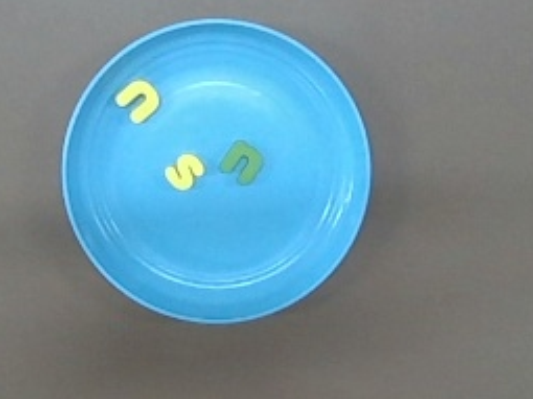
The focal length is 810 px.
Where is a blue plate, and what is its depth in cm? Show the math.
Pixel: (228, 274)
Edge pixels: (61, 171), (371, 171)
Size in pixels = 371 - 61 = 310 px
True size ≈ 19.7 cm
Depth = focal length * true size / size in pixels = 810 * 19.7 / 310 = 51.5 cm
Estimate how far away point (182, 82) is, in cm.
52.4
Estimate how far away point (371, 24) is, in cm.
52.2
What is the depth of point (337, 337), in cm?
56.6
